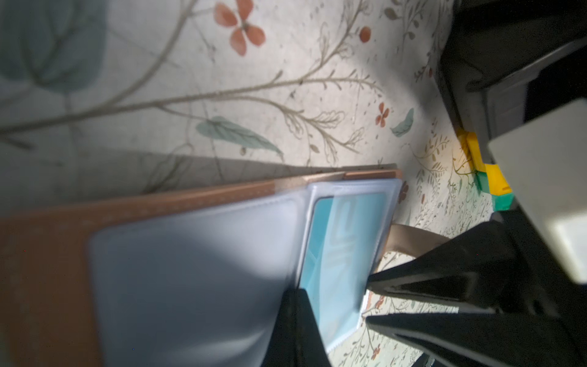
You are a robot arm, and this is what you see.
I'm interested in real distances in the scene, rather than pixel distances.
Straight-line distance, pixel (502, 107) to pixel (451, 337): 12.7 cm.
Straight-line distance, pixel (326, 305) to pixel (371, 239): 4.7 cm.
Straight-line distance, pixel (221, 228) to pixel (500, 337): 11.0 cm.
